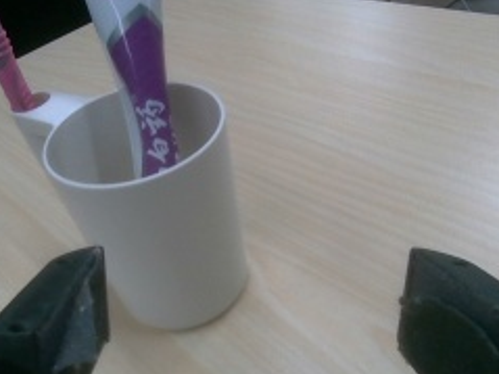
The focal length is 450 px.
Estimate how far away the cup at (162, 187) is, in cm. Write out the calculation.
True span: about 6.6 cm
Opposite edges: (85, 233), (228, 150)
Span in pixels = sqrt((228 - 85)^2 + (233 - 150)^2) = 165 px
Distance from the camera = focal length * true span / span in pixels = 450 * 6.6 / 165 = 18.0 cm
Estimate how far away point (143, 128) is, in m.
0.18
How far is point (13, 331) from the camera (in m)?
0.07
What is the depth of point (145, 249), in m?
0.18
